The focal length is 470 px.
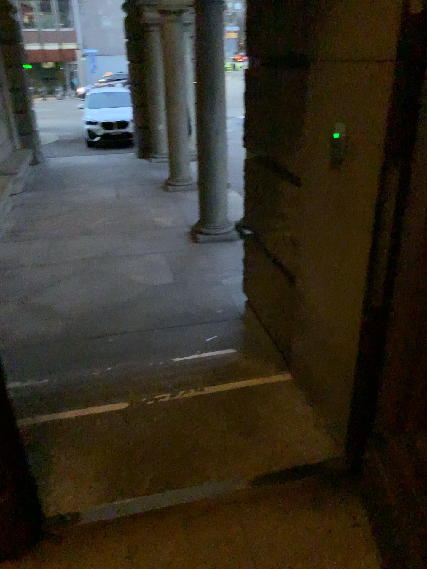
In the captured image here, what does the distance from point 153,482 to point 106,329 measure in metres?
2.75

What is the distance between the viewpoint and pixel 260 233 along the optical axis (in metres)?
2.76

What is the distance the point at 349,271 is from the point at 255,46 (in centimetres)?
148

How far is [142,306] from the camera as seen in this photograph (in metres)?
4.89

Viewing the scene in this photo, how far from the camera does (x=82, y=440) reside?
2.04m

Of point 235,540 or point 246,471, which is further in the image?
point 246,471

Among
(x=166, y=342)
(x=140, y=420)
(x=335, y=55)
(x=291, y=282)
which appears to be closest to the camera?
(x=335, y=55)

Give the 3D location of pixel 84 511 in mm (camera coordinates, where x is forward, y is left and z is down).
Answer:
(1688, 459, 835)

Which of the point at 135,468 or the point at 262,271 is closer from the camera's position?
the point at 135,468

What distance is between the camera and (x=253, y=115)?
8.55ft

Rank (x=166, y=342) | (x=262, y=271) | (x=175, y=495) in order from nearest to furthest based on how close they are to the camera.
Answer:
(x=175, y=495) → (x=262, y=271) → (x=166, y=342)

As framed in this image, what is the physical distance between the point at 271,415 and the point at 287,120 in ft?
4.47

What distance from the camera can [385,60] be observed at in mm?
1332

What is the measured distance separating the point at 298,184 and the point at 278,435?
1.10 metres

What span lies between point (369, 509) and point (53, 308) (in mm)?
3954

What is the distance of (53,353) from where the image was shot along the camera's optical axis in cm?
404

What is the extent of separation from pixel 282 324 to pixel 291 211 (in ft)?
2.18

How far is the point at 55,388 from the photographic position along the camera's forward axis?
319cm

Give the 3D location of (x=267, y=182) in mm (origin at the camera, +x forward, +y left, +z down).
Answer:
(2580, -298, -526)

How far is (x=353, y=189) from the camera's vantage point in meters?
1.60

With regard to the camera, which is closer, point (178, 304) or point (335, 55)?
point (335, 55)

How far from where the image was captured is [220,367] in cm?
304

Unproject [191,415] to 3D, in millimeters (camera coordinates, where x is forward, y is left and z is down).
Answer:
(2168, 98, 633)
